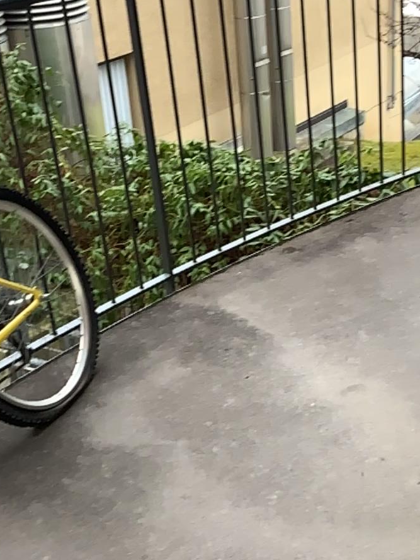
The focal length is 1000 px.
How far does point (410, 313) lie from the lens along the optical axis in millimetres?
3085

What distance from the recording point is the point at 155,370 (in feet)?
9.39

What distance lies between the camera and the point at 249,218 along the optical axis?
3.65 m

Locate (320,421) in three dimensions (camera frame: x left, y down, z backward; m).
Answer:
(-0.28, 0.36, -2.56)

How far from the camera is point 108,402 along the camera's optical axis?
2718mm

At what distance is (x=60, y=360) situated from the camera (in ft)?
9.04

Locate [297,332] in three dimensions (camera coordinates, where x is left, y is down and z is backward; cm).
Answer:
(-26, 16, -303)

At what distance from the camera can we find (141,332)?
307 centimetres

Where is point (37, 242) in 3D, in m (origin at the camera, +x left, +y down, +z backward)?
(0.48, -0.11, -2.85)

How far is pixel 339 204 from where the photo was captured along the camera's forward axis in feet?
12.9

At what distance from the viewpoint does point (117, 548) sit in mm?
2160

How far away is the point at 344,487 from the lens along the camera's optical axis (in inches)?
90.4
